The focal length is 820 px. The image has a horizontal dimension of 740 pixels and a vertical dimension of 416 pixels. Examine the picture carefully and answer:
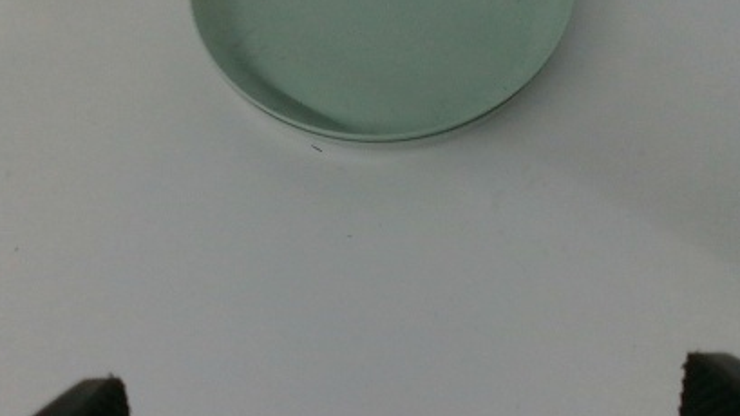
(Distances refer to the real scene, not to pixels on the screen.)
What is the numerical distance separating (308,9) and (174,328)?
0.569ft

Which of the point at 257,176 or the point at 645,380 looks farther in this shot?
the point at 257,176

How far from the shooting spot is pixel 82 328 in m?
0.35

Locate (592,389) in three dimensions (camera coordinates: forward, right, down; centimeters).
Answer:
(33.5, 9.1, 7.5)

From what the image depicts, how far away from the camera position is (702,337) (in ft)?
1.13

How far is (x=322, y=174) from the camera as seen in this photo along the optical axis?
0.38 metres

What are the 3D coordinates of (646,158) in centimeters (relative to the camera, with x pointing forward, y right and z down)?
(38.0, 12.8, -2.3)

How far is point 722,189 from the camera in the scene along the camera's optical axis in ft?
1.22

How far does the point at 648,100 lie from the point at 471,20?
94mm

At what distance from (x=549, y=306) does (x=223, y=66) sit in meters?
0.19

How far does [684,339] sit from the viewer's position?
1.126ft

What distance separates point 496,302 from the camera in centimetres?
35.1

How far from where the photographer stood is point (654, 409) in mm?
330

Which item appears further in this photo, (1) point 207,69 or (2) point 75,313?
(1) point 207,69

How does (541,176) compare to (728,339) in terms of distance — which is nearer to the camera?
(728,339)

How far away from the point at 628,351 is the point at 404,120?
145 mm

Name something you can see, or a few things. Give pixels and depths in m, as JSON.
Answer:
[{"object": "mint bowl", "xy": [386, 11], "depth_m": 0.413}]

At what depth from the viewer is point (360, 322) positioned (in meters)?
0.35
